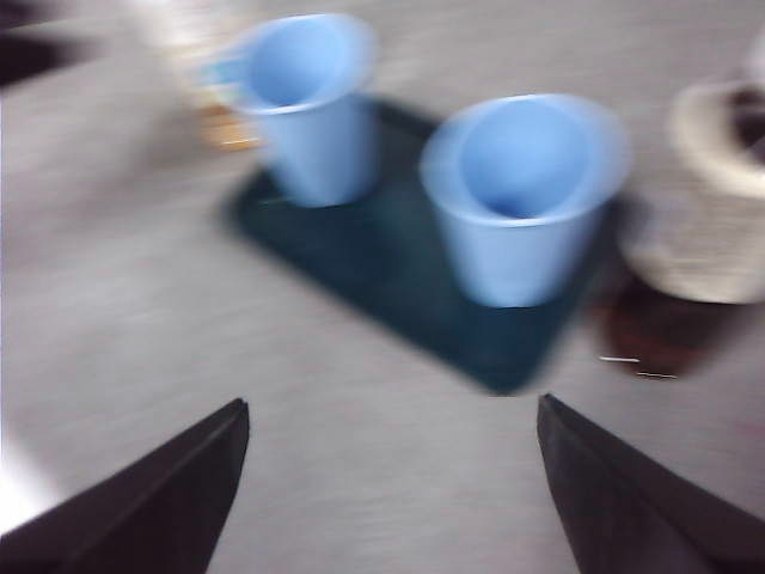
### Work out how far the dark tea bottle seen at 707,238 is from the camera's viewpoint.
1: 0.424 metres 2: 0.096 metres 3: 0.202 metres 4: 0.890 metres
3

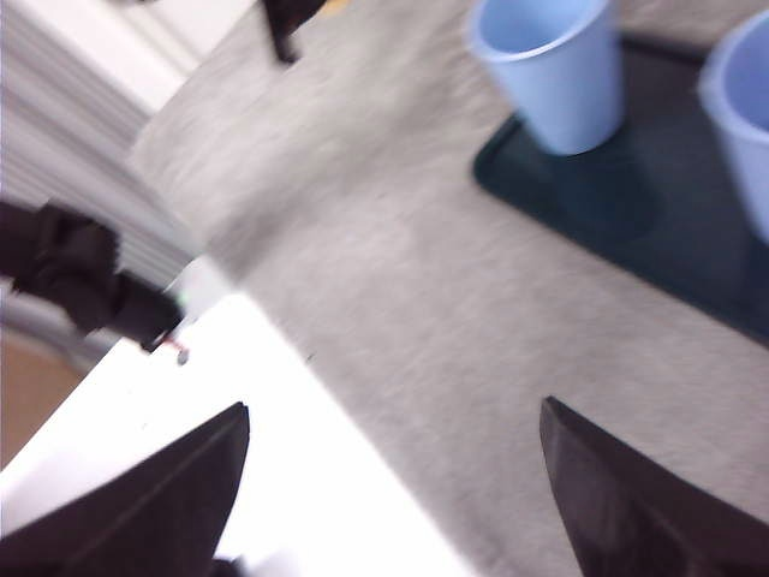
### Work out how far the cups seen at 553,66 is from the camera's viewpoint.
1: 0.310 metres 2: 0.585 metres
1

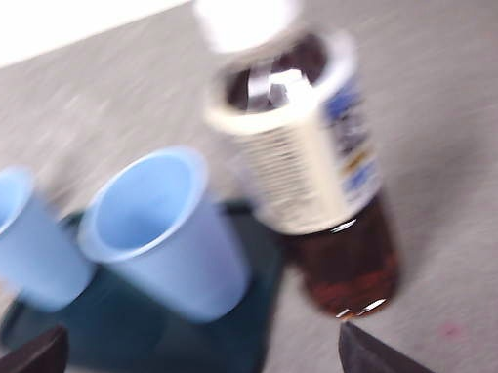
### Work out how far the dark tea bottle seen at 303,166 is from the camera's viewpoint.
1: 0.181 metres 2: 0.118 metres
1

